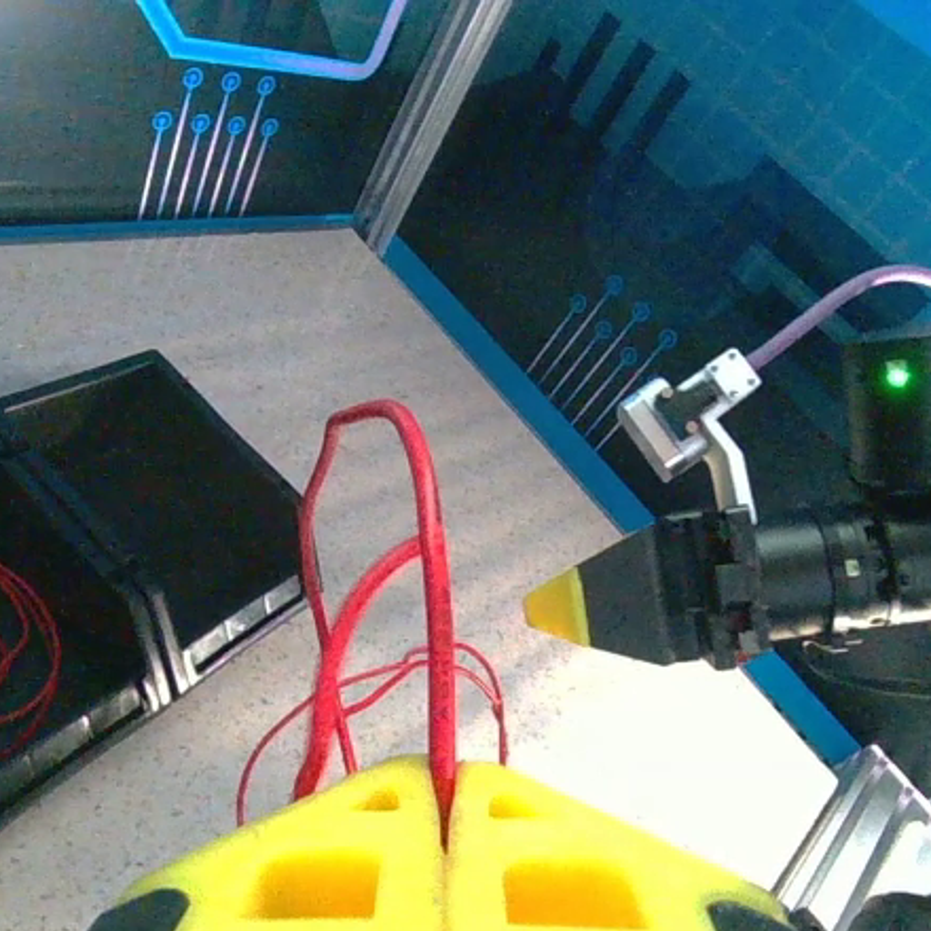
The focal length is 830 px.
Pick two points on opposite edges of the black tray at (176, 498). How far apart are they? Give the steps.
True size ≈ 18.2 cm
Edge pixels: (82, 372), (264, 630)
Size in pixels = √((264 - 82)² + (630 - 372)²) = 316 px
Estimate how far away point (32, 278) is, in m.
0.618
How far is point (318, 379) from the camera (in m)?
0.694
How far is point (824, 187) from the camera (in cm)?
63.3
